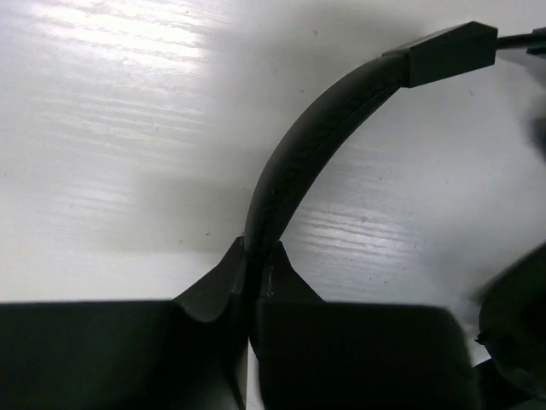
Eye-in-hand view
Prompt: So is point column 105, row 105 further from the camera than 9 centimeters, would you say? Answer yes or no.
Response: yes

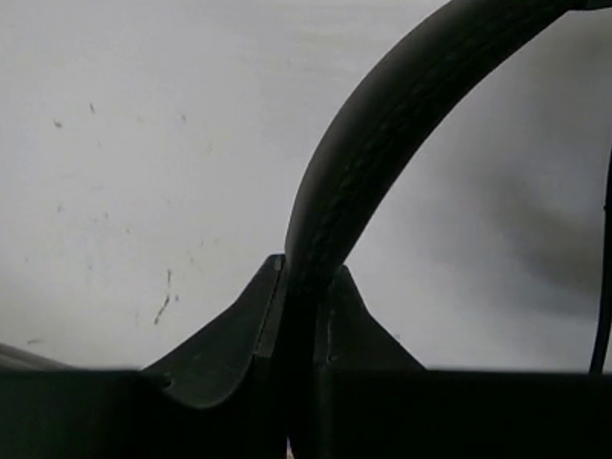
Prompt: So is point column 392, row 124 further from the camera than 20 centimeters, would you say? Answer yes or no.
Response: no

